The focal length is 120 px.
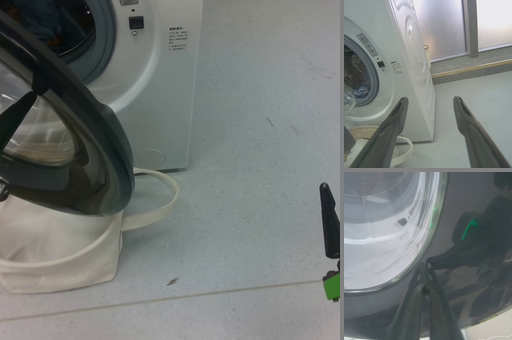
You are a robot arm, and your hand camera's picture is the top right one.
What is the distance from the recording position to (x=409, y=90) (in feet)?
1.538

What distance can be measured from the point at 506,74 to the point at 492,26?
21.23 inches

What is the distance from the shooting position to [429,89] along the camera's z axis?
76.2 centimetres

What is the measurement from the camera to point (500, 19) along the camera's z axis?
1.150 m

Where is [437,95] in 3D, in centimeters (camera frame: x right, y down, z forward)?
(8.1, 10.6, 104.8)

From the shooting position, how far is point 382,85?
0.493 m

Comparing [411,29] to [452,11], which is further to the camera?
[452,11]

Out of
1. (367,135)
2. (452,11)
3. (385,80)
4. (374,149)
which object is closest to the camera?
(374,149)

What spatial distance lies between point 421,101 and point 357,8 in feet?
1.345

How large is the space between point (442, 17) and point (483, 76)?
2.421 feet

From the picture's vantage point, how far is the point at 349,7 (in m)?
0.337

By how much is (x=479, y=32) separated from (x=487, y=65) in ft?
1.353

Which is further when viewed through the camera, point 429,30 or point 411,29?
point 429,30

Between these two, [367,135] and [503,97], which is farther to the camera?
[503,97]

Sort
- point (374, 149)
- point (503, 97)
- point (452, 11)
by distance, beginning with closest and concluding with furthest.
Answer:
1. point (374, 149)
2. point (503, 97)
3. point (452, 11)

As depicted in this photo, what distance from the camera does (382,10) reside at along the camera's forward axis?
33.8cm

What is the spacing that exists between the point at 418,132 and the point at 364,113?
0.293 metres

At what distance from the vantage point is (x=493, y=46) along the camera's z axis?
1.299 meters

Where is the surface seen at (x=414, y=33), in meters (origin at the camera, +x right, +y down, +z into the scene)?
(-0.067, -0.251, 0.576)

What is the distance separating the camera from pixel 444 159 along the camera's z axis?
1.825ft

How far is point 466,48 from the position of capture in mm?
1337

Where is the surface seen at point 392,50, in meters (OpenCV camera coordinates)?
(-0.120, -0.115, 0.394)

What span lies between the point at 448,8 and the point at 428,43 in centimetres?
40.0
